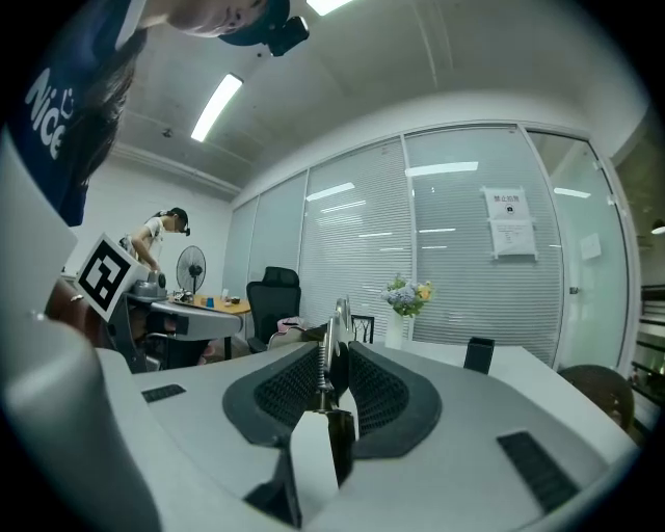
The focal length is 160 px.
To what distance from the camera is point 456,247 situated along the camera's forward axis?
33.96 inches

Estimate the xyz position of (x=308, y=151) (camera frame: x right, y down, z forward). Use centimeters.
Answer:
(-32.7, -149.7, 178.3)

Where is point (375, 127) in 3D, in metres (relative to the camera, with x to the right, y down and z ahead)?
(0.438, -1.423, 1.283)

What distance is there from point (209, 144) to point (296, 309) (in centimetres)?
272.5

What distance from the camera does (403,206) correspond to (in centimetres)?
107.9

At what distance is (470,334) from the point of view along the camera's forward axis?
2.455ft

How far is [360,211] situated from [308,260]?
2.193ft

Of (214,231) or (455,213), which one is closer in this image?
(455,213)

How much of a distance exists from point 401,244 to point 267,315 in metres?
1.166

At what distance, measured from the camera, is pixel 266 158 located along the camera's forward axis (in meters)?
2.369

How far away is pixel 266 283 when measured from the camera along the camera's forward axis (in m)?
1.199

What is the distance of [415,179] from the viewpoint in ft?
3.439

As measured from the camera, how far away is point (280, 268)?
130.2 centimetres

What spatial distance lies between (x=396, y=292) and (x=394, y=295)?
1.4 cm

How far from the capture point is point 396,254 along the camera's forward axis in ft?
3.527

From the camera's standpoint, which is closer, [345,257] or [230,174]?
[345,257]

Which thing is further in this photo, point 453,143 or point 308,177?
point 308,177
